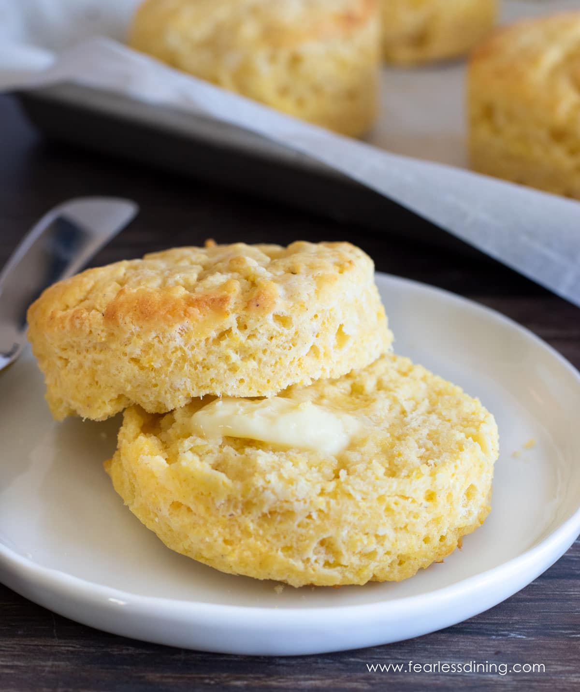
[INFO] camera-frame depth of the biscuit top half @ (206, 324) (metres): 0.228
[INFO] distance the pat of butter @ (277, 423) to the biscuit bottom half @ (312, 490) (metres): 0.017
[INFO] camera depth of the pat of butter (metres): 0.227
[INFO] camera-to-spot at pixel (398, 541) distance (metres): 0.216
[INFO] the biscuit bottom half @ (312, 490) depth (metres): 0.216
